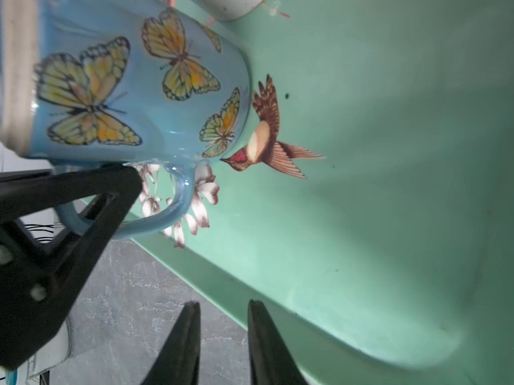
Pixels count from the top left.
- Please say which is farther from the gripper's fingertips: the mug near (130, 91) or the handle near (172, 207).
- The mug.
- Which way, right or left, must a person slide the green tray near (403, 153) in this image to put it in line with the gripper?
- Left.
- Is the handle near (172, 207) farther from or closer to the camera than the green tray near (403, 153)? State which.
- Farther.
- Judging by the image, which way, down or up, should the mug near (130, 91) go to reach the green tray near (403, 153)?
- Down.
